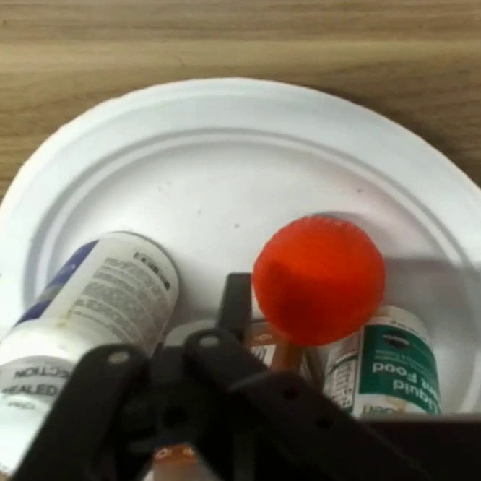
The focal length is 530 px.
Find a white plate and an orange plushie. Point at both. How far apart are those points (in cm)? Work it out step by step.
White plate: at (198, 160), depth ~ 19.2 cm
Orange plushie: at (317, 274), depth ~ 17.0 cm
Offset across the image ~ 5.7 cm
Depth offset = 19.2 - 17.0 = 2.2 cm
Straight-line distance = sqrt(offset across the image**2 + depth offset**2) = sqrt(5.7**2 + 2.2**2) = 6.1 cm
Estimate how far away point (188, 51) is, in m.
0.179
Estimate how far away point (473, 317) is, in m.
0.196
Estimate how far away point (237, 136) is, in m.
0.177
